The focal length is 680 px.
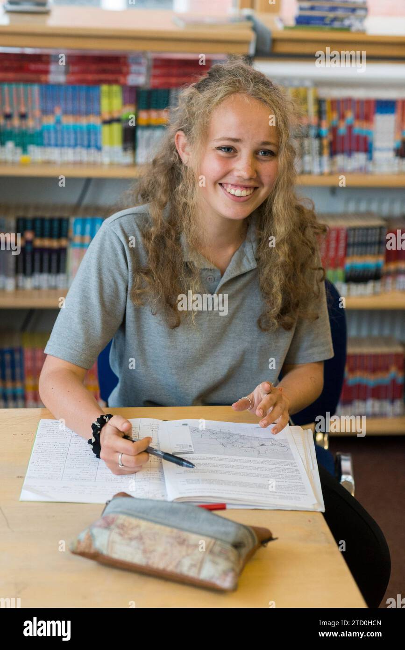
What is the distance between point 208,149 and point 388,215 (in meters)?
1.65

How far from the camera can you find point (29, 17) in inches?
90.3

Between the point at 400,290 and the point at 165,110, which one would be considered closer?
the point at 165,110

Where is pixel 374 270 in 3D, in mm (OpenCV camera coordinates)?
(665, -212, 2648)

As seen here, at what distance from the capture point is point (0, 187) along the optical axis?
2727 millimetres

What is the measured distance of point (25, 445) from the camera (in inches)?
45.2

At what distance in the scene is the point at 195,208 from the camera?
145cm

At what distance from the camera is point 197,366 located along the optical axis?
1440 mm

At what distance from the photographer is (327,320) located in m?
1.55

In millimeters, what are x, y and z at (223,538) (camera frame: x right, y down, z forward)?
(25, 256, 820)

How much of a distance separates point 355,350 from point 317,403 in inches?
44.7

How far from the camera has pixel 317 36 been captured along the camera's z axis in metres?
2.28

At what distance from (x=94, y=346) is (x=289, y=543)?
0.61 meters

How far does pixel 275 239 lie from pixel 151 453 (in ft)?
2.07

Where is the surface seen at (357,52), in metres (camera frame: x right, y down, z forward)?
(0.53, -0.93, 2.34)

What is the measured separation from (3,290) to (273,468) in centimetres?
173

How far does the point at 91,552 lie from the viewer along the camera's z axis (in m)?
0.83

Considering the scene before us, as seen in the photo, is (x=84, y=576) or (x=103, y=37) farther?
(x=103, y=37)

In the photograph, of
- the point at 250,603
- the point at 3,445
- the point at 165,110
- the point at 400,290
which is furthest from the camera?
the point at 400,290

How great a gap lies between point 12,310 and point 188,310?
62.8 inches

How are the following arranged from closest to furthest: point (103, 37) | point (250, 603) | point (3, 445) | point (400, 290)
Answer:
1. point (250, 603)
2. point (3, 445)
3. point (103, 37)
4. point (400, 290)

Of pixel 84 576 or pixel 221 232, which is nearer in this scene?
pixel 84 576

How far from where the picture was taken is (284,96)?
1427mm
